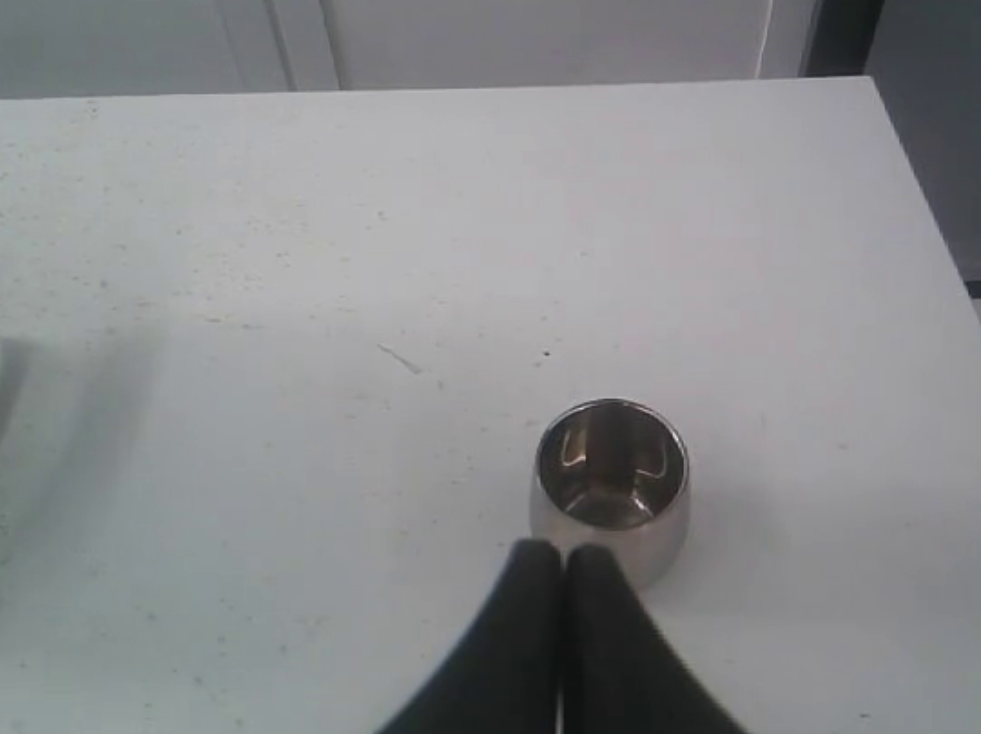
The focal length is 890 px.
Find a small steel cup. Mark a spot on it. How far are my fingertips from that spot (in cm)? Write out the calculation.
Where the fingertips would meet: at (559, 608), depth ≈ 12.0 cm
Small steel cup: at (611, 466), depth ≈ 43.2 cm
Forward = object depth − fingertip depth = 43.2 − 12.0 = 31.2 cm
Right of the fingertips ≈ 2.4 cm
Down from the fingertips ≈ 1.5 cm
Distance = √(forward² + right² + down²) = √(31.2² + 2.4² + 1.5²) = 31.3 cm
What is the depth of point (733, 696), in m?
0.395
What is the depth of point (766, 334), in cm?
52.8
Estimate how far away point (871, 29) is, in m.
0.792
